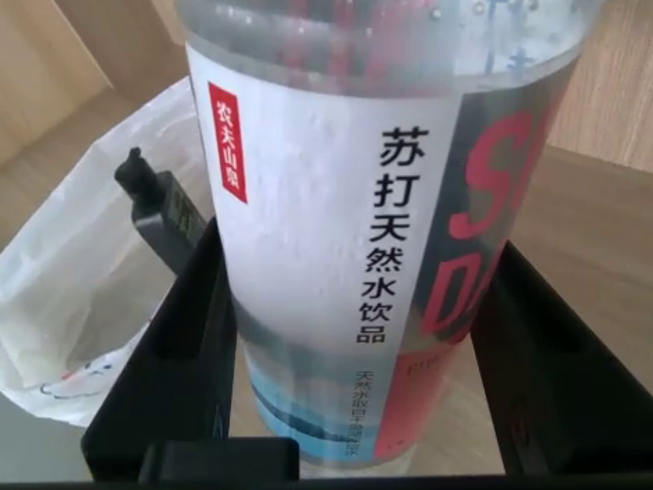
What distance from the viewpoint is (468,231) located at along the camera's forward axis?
0.243 ft

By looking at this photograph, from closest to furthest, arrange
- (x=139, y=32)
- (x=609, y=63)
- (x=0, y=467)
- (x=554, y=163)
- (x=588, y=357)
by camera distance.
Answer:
(x=588, y=357) → (x=609, y=63) → (x=554, y=163) → (x=139, y=32) → (x=0, y=467)

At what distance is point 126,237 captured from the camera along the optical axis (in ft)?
1.561

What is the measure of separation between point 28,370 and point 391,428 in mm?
404

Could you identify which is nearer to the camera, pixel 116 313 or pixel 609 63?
pixel 609 63

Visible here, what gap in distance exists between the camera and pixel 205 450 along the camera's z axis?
0.208 ft

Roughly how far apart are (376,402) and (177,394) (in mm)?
45

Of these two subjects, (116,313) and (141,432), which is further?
(116,313)

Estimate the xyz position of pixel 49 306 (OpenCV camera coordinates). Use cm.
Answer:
(-27.8, 6.2, 44.3)

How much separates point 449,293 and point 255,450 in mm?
43

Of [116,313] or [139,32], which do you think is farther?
[139,32]

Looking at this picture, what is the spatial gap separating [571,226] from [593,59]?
13.6 cm

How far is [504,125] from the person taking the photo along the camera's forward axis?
0.205ft

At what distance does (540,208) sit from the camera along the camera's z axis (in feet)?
1.398

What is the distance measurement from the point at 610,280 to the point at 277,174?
1.251 feet

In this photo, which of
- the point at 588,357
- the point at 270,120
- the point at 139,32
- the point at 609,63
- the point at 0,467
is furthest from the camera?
the point at 0,467

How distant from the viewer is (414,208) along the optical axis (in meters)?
0.067

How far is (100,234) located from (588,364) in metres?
0.461

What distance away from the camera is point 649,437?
71mm

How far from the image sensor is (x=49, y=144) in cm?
71.5

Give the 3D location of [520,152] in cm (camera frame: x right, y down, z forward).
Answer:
(2.8, -1.4, 6.8)

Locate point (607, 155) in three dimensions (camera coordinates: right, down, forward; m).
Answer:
(0.250, -0.080, 0.415)

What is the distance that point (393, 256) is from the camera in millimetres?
73
